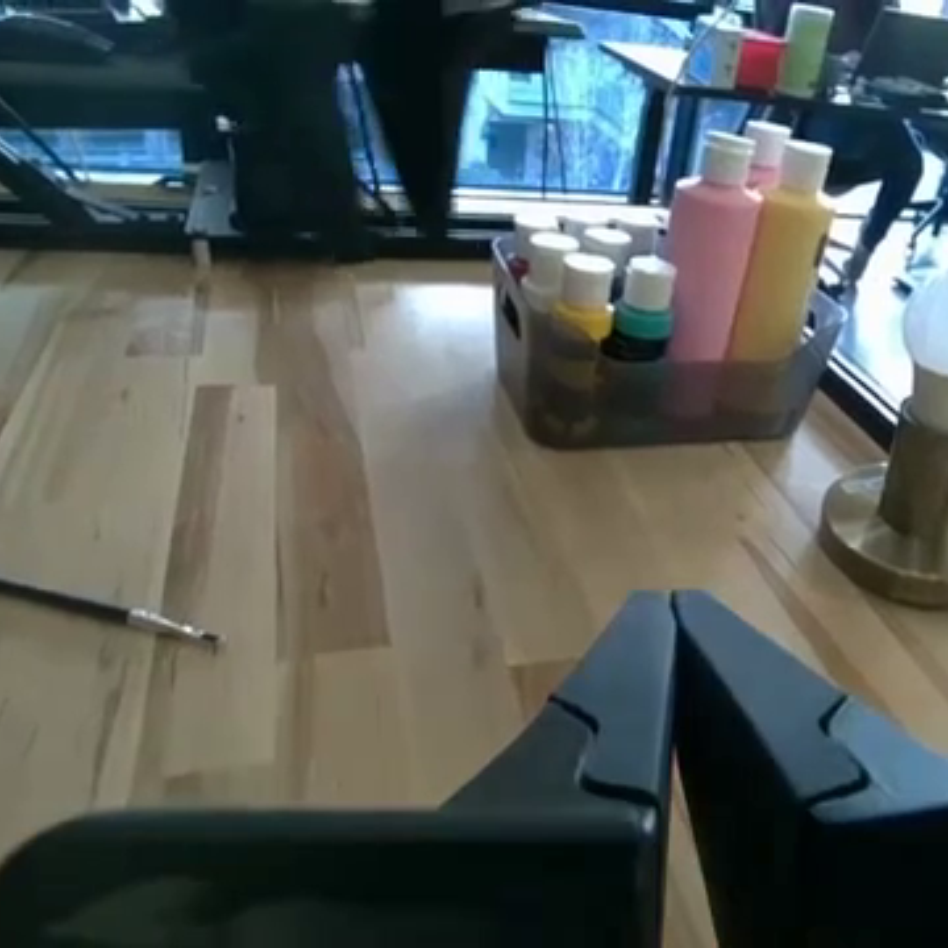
Operator: which way would the pink bottle at (x=717, y=206) have to go, left or right, to be in the middle of the frame horizontally?
Robot: left
Operator: Right or left? Which way must the yellow bottle at (x=799, y=211) be moved for it to appear horizontally centred in the photo?
Robot: left
